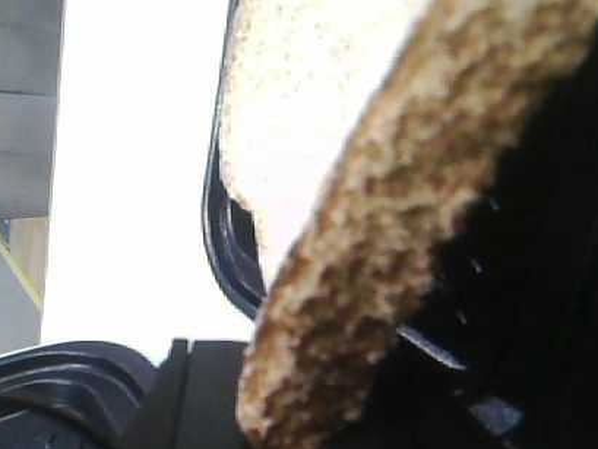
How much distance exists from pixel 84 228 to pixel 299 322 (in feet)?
1.350

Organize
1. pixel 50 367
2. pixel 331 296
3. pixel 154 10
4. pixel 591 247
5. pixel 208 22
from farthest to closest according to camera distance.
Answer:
pixel 154 10 → pixel 208 22 → pixel 50 367 → pixel 591 247 → pixel 331 296

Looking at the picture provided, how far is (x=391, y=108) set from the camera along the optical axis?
73 millimetres

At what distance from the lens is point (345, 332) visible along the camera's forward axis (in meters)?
0.082

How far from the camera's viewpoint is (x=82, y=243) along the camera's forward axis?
0.471 meters

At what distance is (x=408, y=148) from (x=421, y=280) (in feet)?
0.052

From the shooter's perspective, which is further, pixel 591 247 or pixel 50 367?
pixel 50 367

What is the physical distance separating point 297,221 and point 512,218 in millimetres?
43

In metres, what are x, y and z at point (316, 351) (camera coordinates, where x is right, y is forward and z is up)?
(0.002, 0.082, -0.015)

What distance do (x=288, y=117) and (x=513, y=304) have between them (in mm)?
60

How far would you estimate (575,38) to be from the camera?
0.225 feet

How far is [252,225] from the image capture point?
0.202 metres

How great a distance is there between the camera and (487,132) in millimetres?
72

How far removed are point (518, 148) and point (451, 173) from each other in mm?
62

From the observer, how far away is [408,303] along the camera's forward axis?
0.081 m

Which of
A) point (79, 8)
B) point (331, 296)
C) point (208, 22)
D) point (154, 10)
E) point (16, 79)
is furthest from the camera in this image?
point (16, 79)

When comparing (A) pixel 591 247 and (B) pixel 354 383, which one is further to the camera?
(A) pixel 591 247

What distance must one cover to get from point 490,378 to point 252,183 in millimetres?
68

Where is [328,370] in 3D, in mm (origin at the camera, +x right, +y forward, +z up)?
(3, 84, -17)

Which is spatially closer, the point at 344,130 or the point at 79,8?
the point at 344,130

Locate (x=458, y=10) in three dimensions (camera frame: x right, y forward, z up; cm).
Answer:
(1.5, 6.8, 2.0)

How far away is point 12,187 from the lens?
1.235 m

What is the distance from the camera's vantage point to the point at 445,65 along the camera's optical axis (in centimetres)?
7.0
